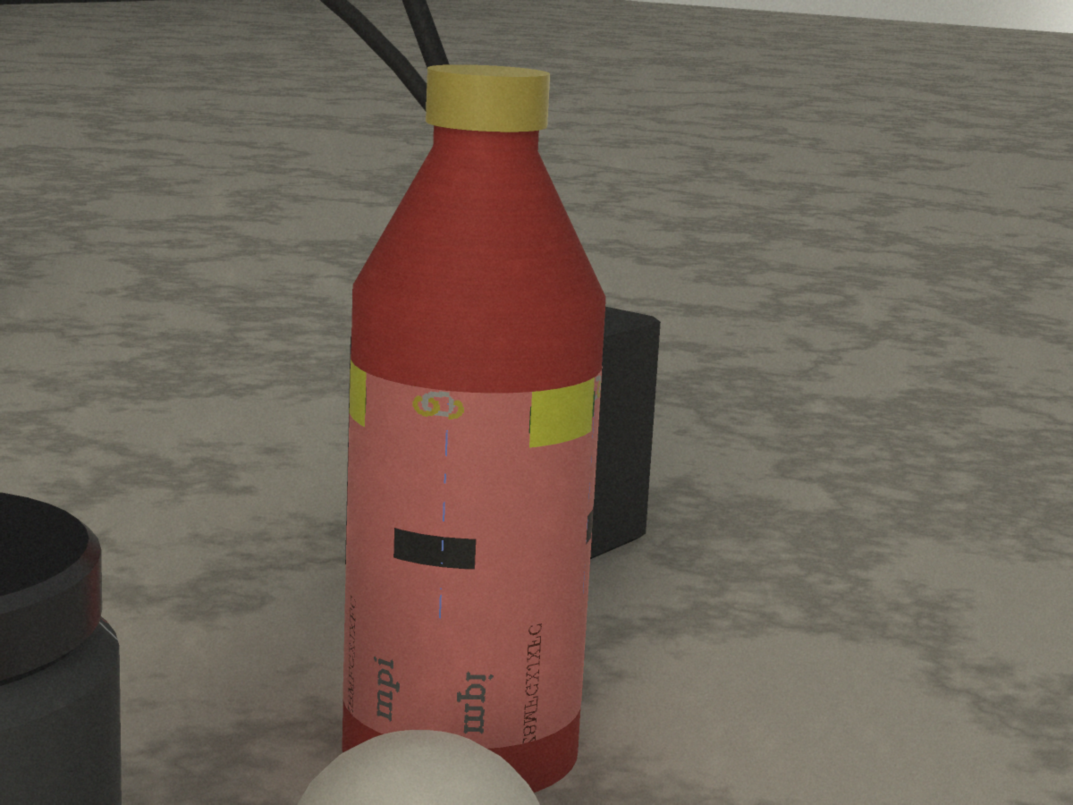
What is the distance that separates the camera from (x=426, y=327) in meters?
0.420

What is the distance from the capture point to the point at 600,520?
2.045 feet

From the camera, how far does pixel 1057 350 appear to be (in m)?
0.985

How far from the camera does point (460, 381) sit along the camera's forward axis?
42.2 cm

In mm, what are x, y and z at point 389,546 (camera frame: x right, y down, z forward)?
(-36, 36, 439)

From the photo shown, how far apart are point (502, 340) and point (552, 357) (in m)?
0.014

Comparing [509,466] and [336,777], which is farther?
[509,466]

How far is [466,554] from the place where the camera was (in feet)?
1.421

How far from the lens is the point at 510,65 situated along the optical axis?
8.675ft

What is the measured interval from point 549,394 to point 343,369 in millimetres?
448

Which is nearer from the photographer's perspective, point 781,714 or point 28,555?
point 28,555

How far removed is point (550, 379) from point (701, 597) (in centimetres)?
19.1

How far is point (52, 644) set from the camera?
0.284 metres

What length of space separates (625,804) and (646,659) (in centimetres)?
9.4

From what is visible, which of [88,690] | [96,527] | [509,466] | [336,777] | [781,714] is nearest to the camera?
[88,690]

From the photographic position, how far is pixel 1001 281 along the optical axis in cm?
117.5

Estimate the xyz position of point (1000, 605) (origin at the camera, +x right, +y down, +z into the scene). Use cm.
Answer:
(15.7, 6.9, 60.3)

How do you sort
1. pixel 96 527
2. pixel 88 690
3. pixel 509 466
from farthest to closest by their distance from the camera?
pixel 96 527 → pixel 509 466 → pixel 88 690

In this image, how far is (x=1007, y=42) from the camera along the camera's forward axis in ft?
12.798

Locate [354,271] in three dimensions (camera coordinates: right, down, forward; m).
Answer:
(-0.113, -0.081, 1.099)

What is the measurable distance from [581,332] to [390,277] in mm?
48

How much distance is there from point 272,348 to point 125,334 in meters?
0.079
